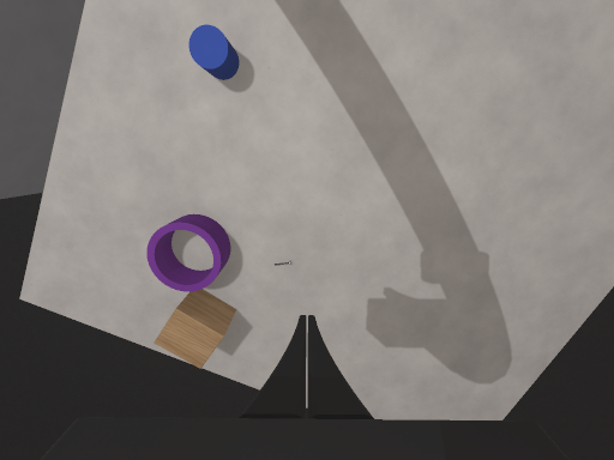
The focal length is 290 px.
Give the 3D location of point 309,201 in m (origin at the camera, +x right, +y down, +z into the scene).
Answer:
(0.004, -0.039, 0.398)

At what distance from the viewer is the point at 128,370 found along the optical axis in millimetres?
1303

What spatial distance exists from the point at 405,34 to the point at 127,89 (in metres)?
0.349

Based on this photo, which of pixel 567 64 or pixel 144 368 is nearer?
pixel 567 64

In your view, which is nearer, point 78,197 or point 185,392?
point 78,197

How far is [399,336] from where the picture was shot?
45.4cm

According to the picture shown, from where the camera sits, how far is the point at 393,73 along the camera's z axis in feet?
1.164

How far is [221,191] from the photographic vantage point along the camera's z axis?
39.5cm

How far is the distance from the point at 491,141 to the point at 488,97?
0.055 m

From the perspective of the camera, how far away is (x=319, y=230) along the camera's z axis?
1.342ft

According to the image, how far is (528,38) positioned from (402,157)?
195 millimetres

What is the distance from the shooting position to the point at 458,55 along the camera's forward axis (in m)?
0.349

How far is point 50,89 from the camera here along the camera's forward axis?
2.182ft

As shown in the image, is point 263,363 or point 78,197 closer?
point 78,197

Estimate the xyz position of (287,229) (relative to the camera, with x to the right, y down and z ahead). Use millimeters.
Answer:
(-28, -1, 409)

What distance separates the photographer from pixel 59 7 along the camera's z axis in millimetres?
605

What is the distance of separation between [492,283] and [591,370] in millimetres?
1422

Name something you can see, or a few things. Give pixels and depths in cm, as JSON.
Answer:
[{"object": "block", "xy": [196, 327], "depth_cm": 37.4}, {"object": "cylinder", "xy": [214, 52], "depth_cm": 30.5}]
